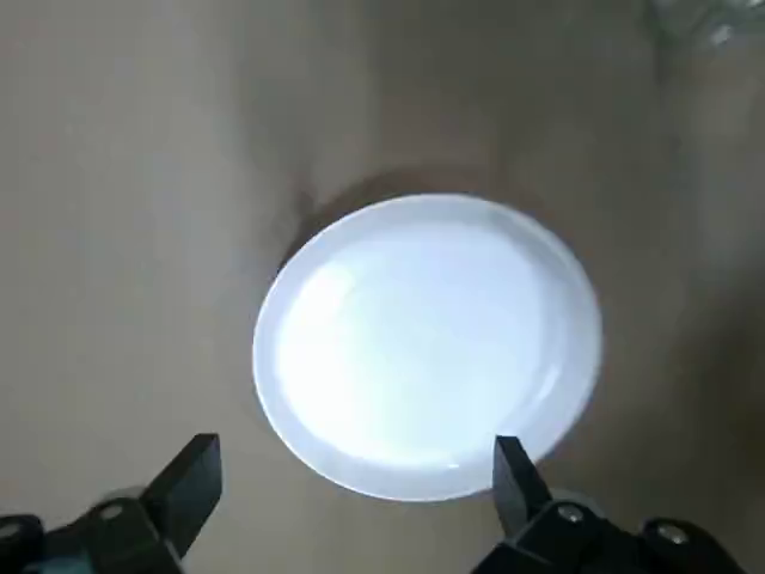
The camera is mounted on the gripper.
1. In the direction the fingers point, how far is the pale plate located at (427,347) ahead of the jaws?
Estimated 11.3 centimeters.
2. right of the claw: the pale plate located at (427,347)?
Yes.
